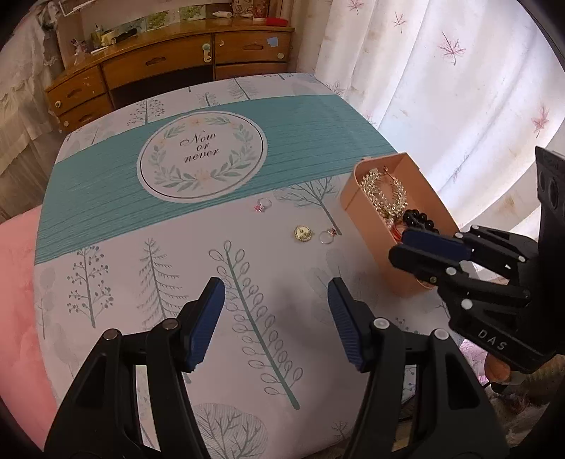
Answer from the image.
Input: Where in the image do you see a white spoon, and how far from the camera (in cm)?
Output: not in this picture
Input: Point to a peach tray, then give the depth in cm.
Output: (357, 208), 24.8 centimeters
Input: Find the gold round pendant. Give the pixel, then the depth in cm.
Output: (303, 233), 24.5 centimeters
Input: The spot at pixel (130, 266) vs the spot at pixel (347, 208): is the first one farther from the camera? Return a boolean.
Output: false
